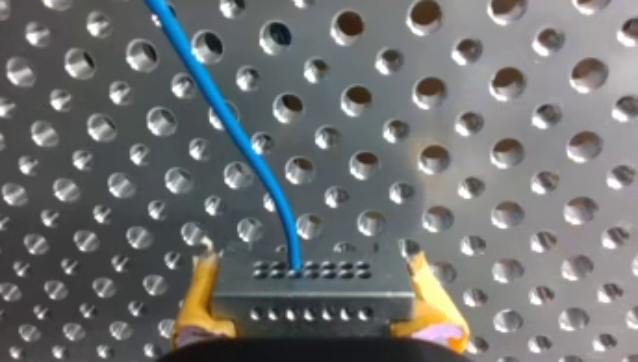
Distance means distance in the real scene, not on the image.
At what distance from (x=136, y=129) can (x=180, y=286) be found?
0.060 metres

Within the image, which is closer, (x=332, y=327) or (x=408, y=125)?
(x=332, y=327)

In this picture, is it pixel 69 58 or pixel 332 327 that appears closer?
pixel 332 327

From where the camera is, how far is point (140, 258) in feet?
0.638

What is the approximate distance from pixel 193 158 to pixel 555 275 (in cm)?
11.9

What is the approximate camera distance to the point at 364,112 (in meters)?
0.161

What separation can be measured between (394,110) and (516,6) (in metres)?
0.040

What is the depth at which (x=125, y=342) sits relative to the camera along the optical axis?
21.3 centimetres

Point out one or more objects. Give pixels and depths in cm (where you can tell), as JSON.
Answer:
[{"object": "grey connector", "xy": [310, 286], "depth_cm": 11.4}, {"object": "blue cable", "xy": [225, 116]}]

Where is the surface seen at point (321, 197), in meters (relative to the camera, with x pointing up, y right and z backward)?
(-0.005, 0.001, -0.174)

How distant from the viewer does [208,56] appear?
0.529ft

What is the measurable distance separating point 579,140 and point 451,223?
1.68 inches

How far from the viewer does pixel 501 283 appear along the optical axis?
0.589 feet

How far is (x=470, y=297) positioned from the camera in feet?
0.610

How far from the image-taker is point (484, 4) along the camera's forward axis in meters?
0.144

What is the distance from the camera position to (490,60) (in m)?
0.150

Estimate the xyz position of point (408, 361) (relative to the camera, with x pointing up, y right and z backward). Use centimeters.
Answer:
(-2.6, 1.3, -7.9)

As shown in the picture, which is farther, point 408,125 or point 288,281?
point 408,125
